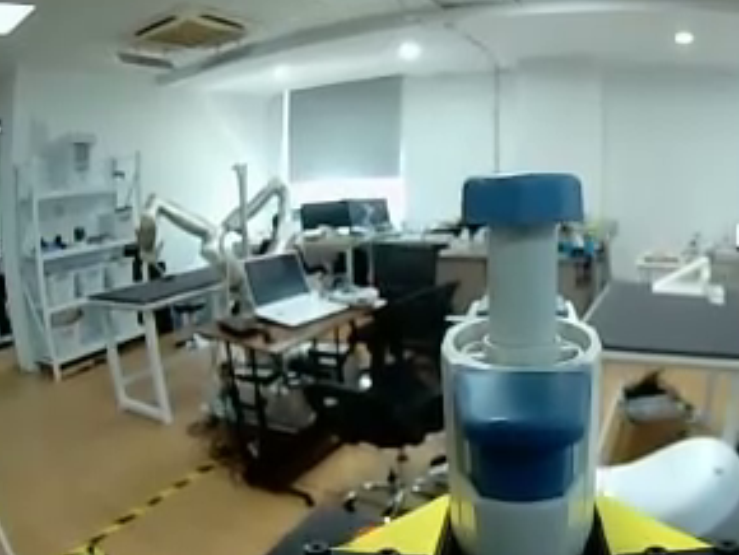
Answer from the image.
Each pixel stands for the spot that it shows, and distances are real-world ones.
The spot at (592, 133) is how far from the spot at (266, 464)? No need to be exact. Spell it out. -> Thirteen feet.
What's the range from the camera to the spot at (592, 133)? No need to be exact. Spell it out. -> Fifteen feet.
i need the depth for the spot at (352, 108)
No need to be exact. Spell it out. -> Twenty feet.
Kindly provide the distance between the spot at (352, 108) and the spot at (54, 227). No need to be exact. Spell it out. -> Eleven feet.
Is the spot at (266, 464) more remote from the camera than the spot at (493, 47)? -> No.
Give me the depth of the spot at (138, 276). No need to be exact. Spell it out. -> Sixteen feet.
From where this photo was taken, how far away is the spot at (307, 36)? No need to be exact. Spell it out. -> Fourteen feet.
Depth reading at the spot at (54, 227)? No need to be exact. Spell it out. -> Fourteen feet.
